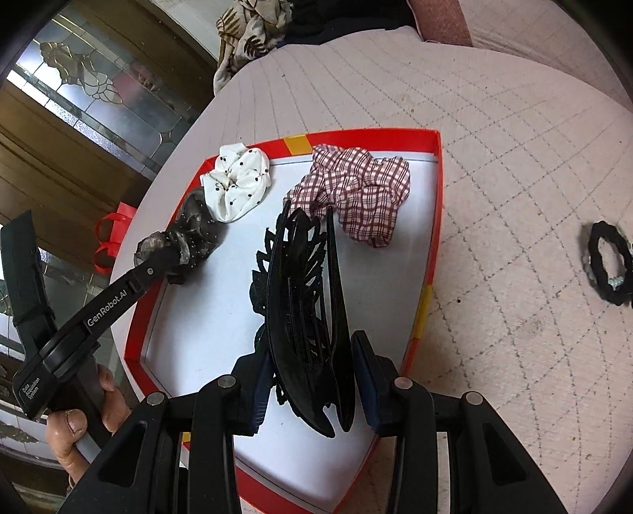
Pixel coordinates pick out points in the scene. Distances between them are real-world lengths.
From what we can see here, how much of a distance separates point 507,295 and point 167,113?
109.3 cm

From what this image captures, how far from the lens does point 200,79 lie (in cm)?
69.4

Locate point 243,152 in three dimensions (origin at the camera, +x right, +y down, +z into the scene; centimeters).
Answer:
(-6.7, -11.8, 20.9)

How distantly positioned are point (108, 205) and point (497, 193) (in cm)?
100.9

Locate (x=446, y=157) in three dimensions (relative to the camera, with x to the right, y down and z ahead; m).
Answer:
(0.105, -0.091, 0.153)

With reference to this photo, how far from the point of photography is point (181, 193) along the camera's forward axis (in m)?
0.334

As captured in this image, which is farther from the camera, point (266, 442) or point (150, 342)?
point (150, 342)

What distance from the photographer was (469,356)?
0.351ft

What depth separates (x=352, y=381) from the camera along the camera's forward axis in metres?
0.105

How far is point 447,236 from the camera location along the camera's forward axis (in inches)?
5.36

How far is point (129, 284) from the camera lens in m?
0.121

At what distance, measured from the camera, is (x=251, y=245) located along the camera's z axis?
0.196 metres

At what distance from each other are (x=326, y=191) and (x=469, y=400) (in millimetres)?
133

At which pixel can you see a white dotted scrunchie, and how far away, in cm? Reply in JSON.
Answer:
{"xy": [237, 182], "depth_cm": 20.8}

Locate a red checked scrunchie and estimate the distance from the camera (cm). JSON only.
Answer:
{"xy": [356, 194], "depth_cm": 13.4}

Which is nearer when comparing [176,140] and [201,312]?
[201,312]

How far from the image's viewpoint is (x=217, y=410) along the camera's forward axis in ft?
0.203

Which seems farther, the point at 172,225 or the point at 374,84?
the point at 374,84
